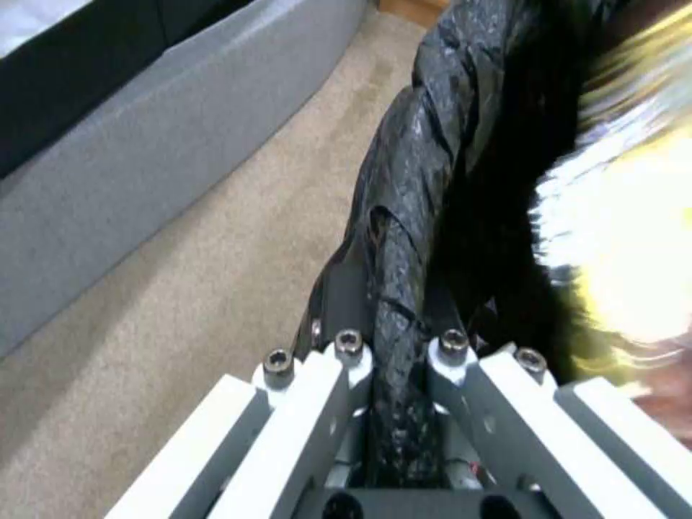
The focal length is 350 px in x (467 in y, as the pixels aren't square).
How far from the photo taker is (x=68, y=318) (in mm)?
481

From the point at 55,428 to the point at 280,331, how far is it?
0.926ft

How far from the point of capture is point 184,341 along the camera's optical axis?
0.487 metres

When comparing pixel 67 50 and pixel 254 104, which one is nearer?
pixel 67 50

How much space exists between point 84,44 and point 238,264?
281 mm

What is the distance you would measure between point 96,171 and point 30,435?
0.249 meters

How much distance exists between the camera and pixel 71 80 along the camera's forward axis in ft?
1.214

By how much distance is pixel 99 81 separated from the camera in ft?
1.314

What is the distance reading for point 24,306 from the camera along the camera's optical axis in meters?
0.431

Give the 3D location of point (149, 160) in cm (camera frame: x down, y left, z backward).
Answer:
(-10.5, 28.2, -49.3)

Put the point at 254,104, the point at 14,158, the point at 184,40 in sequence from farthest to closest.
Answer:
the point at 254,104, the point at 184,40, the point at 14,158

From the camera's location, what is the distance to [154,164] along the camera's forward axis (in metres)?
0.502

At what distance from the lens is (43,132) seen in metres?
0.365

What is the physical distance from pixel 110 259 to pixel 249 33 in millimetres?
334

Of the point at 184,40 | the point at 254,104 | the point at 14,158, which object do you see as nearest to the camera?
the point at 14,158

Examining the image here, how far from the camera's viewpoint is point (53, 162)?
388 mm

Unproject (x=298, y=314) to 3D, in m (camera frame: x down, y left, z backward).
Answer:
(0.063, 0.075, -0.528)

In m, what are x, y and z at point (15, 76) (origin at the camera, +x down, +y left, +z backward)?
(-0.127, 0.309, -0.320)

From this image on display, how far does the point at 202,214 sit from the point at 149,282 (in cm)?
12.1

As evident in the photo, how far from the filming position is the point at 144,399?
445mm

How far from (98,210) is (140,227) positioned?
0.072m

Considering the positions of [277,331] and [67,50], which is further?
[277,331]
